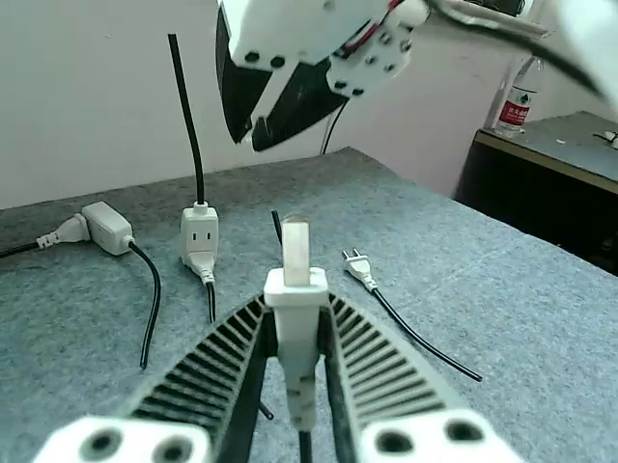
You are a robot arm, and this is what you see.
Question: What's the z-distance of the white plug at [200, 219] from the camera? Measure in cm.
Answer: From the lens, the white plug at [200, 219] is about 36.2cm away.

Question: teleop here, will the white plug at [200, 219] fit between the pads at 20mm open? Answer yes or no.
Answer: No.

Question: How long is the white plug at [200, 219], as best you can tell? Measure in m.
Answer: The longest measurement of the white plug at [200, 219] is around 0.059m.

